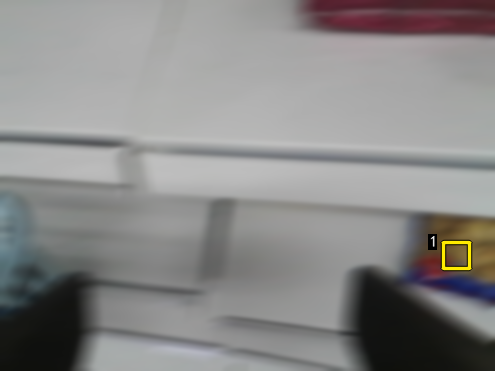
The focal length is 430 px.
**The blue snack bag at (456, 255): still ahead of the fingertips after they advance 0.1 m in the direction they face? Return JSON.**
{"answer": true}

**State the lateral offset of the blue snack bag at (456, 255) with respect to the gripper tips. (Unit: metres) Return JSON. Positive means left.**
{"left_m": -0.259}

